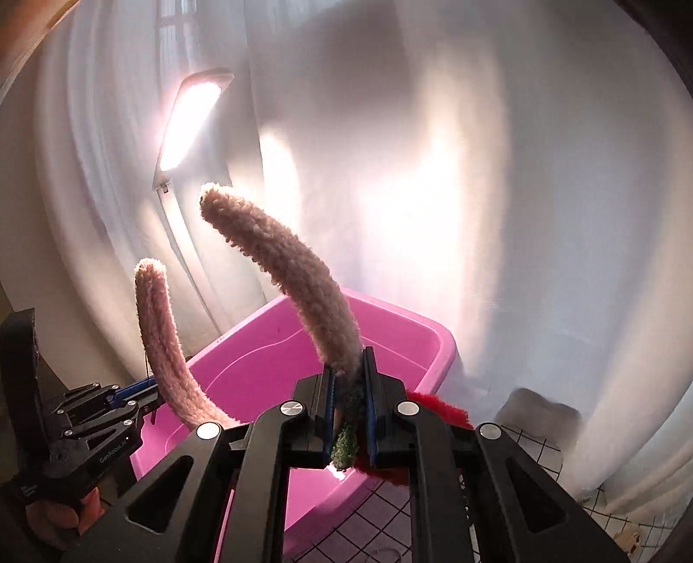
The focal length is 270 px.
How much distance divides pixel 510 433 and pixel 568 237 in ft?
1.00

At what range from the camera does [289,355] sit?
1.400 ft

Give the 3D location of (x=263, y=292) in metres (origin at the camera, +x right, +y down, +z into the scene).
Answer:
(-0.192, -0.003, 0.584)

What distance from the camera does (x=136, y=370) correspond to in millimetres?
431

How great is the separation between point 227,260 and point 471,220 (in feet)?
1.59

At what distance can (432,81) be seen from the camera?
18.7cm

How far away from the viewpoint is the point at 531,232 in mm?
207

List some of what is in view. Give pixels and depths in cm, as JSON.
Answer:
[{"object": "headband", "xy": [294, 276], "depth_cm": 8.5}, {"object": "bin", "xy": [389, 342], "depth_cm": 34.0}]

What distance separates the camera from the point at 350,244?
0.39m

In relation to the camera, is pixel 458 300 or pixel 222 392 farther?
pixel 222 392

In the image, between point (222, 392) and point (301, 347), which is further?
point (301, 347)

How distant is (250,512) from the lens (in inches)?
1.48

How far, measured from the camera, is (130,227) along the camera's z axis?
1.245ft

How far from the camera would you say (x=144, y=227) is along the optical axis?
1.250ft

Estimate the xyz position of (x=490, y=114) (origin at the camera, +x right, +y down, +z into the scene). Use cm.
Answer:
(12.8, -16.3, 17.4)

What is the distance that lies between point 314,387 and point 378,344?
0.901 ft

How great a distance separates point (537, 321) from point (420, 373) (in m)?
0.16

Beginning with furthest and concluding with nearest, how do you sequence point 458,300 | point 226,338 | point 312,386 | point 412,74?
1. point 226,338
2. point 458,300
3. point 412,74
4. point 312,386
